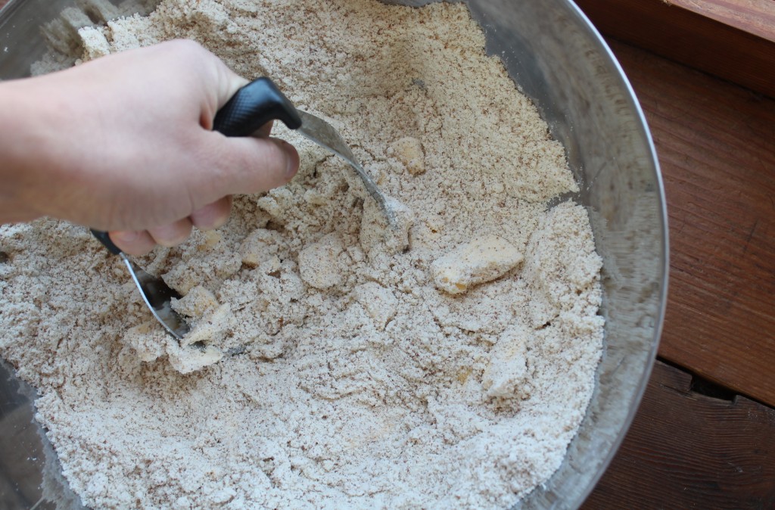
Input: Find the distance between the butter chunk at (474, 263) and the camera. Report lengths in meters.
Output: Roughly 0.383 meters.
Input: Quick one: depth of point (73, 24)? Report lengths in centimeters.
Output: 39.7 centimeters from the camera.
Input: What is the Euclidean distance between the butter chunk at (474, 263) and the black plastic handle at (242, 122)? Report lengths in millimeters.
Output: Roughly 130 millimeters in a straight line.
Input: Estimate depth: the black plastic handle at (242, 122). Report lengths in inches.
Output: 12.5 inches.
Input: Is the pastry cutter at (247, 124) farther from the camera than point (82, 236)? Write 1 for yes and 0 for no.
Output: 0
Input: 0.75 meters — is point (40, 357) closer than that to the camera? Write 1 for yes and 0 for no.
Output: 1
